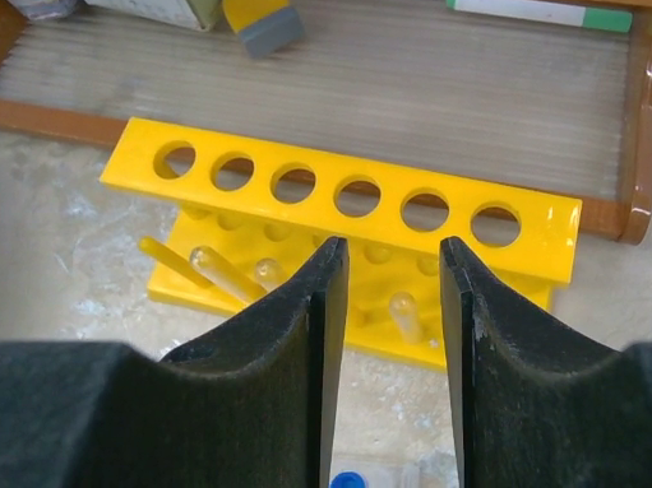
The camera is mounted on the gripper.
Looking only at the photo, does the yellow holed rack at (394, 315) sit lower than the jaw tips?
Yep.
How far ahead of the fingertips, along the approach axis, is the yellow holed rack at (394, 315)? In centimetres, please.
About 2.4 cm, forward only.
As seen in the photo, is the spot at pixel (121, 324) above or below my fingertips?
In the photo, the spot at pixel (121, 324) is below the fingertips.
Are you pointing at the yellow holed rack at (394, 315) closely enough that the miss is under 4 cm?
Nope
